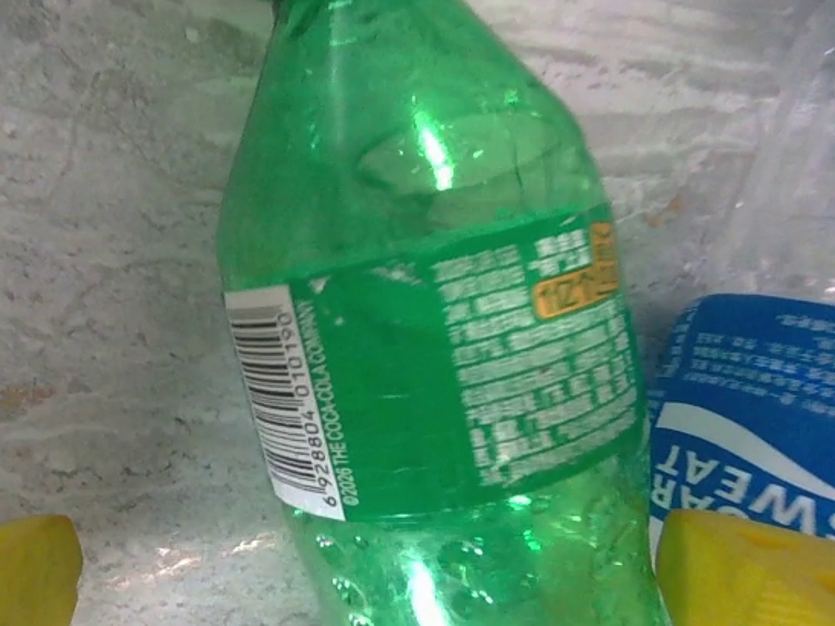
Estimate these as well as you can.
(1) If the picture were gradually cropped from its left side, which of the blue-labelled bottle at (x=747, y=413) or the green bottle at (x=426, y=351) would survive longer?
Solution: the blue-labelled bottle
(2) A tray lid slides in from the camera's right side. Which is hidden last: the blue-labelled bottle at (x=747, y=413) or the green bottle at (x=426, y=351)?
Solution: the green bottle
